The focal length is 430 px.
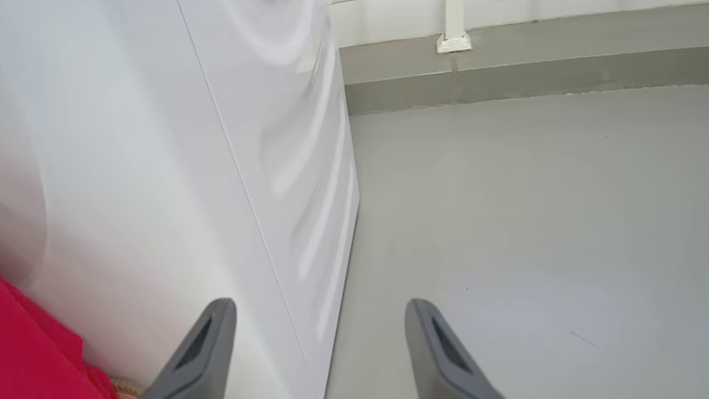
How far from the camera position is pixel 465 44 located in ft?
3.691

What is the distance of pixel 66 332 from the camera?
31.9 centimetres

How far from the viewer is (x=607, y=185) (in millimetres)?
761

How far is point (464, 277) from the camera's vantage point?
63.1cm

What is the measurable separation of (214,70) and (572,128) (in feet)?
2.718

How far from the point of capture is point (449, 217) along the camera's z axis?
2.450 feet

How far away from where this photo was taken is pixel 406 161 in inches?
35.80

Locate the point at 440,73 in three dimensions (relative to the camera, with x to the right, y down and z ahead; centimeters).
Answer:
(18.5, -27.6, 105.1)

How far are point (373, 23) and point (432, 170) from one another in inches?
21.70

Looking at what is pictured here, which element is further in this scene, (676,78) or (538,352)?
(676,78)

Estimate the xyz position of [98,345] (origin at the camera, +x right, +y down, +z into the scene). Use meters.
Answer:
(-0.226, 0.125, 0.340)

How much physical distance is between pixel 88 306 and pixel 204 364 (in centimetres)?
29.5

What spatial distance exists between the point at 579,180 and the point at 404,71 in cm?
48.8

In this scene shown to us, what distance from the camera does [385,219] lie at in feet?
2.509

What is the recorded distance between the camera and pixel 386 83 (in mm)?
1074

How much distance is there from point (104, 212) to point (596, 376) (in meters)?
0.521

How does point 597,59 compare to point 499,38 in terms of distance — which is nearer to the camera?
point 597,59

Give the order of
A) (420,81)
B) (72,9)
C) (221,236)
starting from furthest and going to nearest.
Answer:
(420,81) > (221,236) > (72,9)

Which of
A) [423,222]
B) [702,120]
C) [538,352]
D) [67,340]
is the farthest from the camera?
[702,120]

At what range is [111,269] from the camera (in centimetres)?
27.4

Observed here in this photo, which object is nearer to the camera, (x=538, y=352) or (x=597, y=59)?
(x=538, y=352)

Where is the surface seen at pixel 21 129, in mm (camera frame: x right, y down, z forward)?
(-188, -41, 231)

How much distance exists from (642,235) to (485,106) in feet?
1.601
